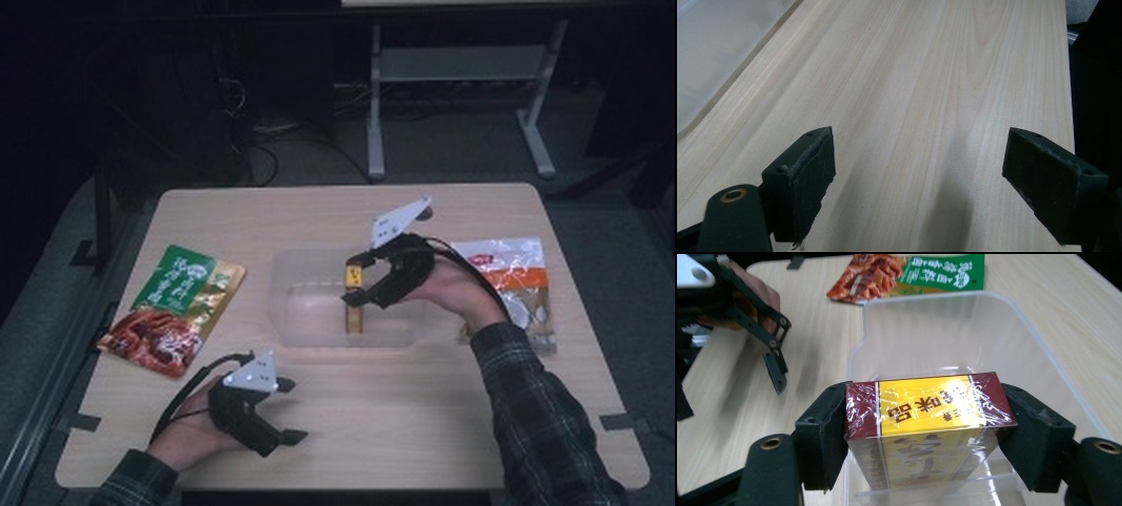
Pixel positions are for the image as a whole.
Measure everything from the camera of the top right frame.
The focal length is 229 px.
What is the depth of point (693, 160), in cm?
11.4
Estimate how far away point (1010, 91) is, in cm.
15.9
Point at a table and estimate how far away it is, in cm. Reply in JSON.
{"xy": [928, 79], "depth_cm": 15.5}
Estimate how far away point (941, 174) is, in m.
0.13
